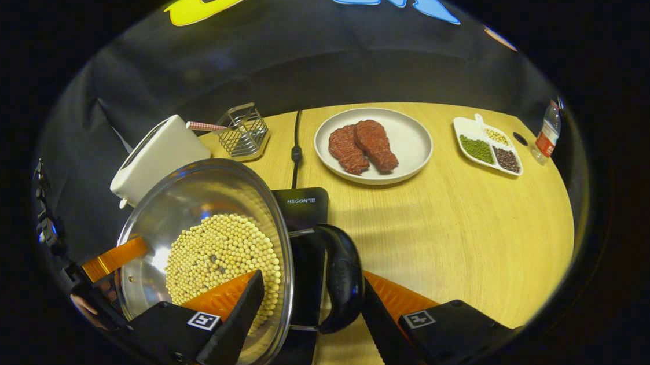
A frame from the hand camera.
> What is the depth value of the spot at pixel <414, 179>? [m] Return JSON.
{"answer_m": 0.266}
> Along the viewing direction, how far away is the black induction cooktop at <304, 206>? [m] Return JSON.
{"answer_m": 0.208}
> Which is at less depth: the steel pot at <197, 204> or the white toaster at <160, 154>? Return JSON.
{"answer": "steel pot"}
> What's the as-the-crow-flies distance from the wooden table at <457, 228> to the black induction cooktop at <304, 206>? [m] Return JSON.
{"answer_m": 0.212}
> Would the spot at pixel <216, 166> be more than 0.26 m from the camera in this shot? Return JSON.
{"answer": false}
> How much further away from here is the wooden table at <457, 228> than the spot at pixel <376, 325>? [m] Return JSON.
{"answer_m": 0.126}
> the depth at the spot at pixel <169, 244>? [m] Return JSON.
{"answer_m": 0.185}
